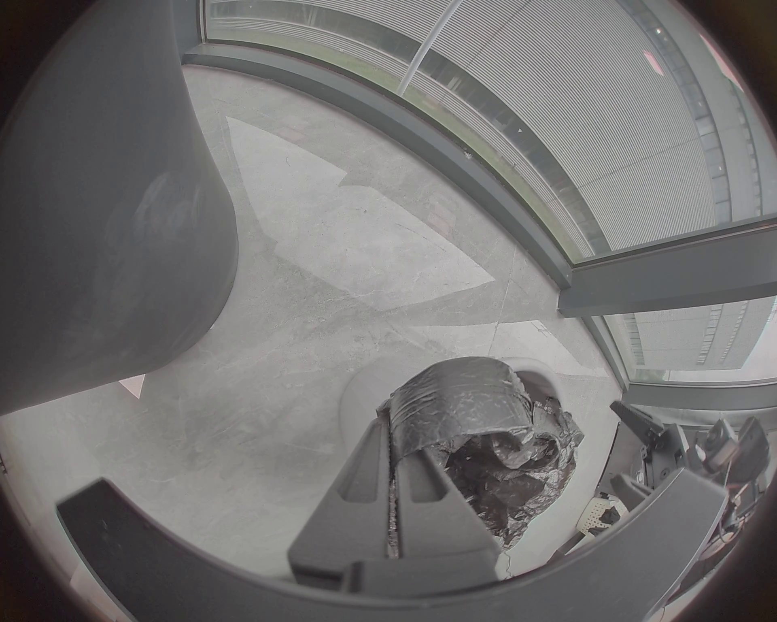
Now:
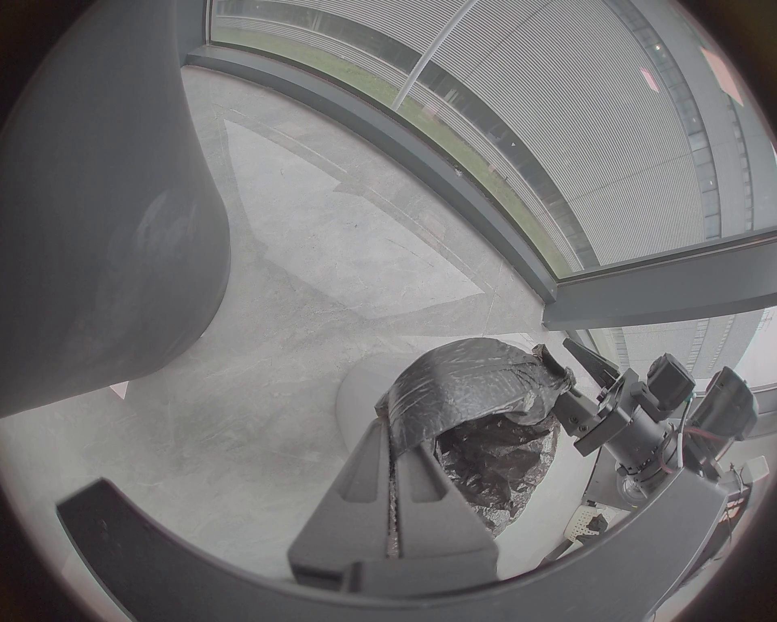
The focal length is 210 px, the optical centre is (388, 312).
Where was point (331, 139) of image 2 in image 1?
[336, 125]
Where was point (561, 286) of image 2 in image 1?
[576, 271]
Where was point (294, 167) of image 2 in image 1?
[300, 154]
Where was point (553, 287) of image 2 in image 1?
[568, 272]
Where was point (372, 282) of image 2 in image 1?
[384, 268]
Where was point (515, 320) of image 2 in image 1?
[530, 306]
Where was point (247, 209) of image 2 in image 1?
[254, 199]
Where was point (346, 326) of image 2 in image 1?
[358, 314]
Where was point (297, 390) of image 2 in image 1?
[309, 380]
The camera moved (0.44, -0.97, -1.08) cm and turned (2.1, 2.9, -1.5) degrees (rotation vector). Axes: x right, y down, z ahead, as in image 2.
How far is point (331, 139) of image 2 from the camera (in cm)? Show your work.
Same point in image 1: (336, 125)
Lens distortion: too large to triangulate
Depth by eye ~ 33.7 cm
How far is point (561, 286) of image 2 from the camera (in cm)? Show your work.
Same point in image 1: (576, 271)
Lens distortion: too large to triangulate
Depth by eye ~ 57.3 cm
